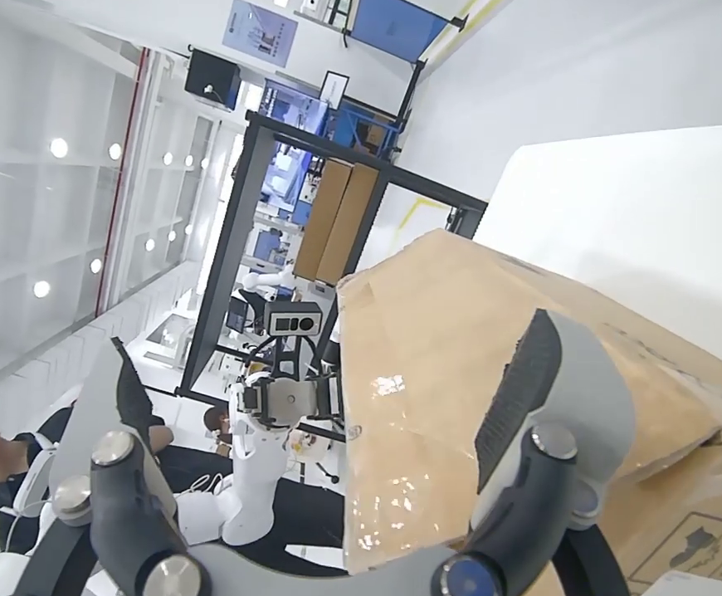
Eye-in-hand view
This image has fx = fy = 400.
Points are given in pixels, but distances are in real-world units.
What is the distance between the spot at (616, 237) and the spot at (596, 126), measured point to point? Round it.
1.3 m

What distance separates the spot at (624, 63) from the camera? Round it.
1.4 m

What's the depth to the spot at (194, 248)? Round it.
6.3 m

